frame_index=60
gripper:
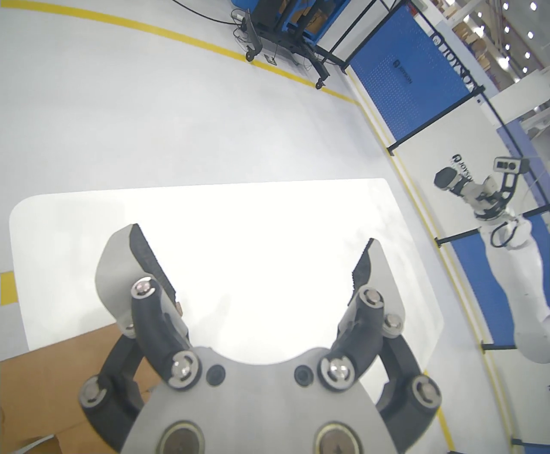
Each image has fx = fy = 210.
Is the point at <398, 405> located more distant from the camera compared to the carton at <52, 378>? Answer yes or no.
no
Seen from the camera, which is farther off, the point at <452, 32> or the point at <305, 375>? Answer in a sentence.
That's the point at <452, 32>.
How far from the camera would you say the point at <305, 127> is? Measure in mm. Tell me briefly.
Depth: 1850 mm.
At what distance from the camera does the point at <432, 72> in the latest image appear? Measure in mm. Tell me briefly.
Close to 2285 mm.
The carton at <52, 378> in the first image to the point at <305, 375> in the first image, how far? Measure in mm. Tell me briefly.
Close to 258 mm.
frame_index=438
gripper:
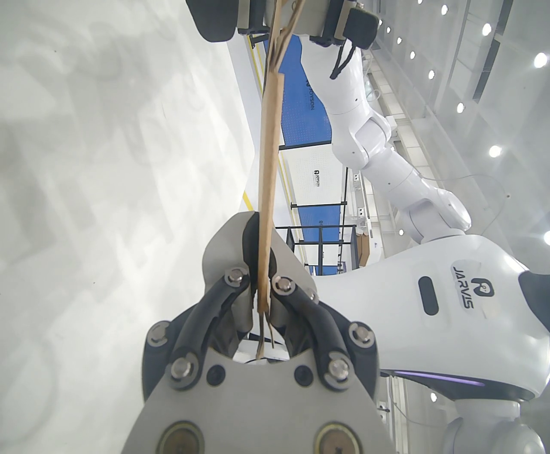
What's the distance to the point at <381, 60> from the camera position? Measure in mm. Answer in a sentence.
Its depth is about 5297 mm.
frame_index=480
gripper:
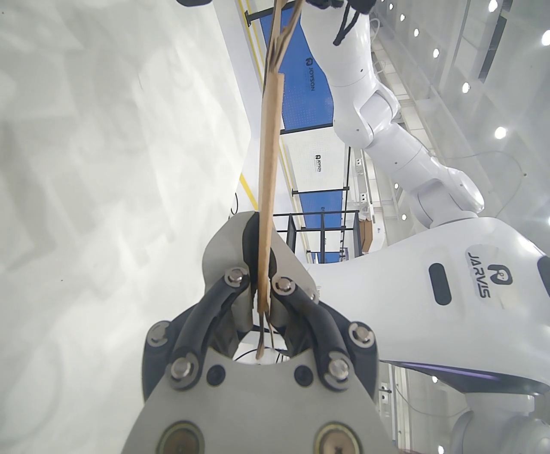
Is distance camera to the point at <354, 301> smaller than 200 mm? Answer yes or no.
no
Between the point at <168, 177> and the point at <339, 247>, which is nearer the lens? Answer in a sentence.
That would be the point at <168, 177>.
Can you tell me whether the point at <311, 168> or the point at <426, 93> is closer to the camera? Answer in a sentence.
The point at <311, 168> is closer.
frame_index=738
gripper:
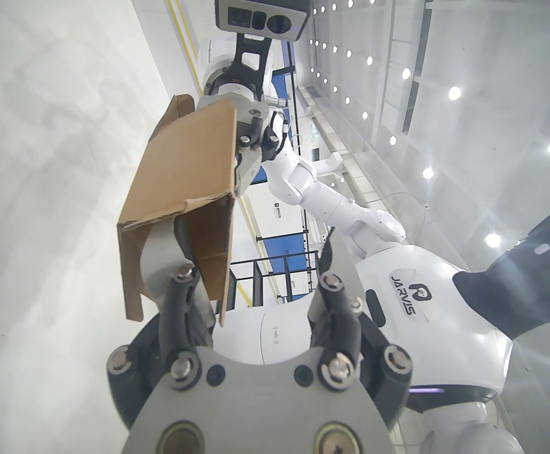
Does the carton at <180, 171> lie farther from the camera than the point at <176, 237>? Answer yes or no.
yes
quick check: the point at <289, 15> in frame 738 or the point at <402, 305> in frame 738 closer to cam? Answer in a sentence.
The closer one is the point at <289, 15> in frame 738.
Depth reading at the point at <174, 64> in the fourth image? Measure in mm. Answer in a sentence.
Its depth is about 2016 mm.
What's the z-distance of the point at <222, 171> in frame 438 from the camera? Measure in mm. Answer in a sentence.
It's 474 mm away.
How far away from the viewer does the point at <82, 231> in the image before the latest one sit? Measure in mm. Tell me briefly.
186 mm, roughly.
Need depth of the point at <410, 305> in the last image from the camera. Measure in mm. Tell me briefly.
329 mm.
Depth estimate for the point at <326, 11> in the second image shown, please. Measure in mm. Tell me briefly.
Looks like 159 mm.
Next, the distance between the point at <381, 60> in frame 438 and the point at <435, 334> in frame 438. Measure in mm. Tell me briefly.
Roughly 7535 mm.
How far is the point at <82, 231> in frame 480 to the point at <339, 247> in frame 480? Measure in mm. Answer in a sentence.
They're about 4187 mm apart.
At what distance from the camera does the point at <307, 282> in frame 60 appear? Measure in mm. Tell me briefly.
Looks like 402 mm.
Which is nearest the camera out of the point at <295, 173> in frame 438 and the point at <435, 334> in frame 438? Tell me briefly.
Looks like the point at <435, 334> in frame 438.
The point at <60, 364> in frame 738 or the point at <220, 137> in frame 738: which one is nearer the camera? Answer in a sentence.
It looks like the point at <220, 137> in frame 738 is nearer.
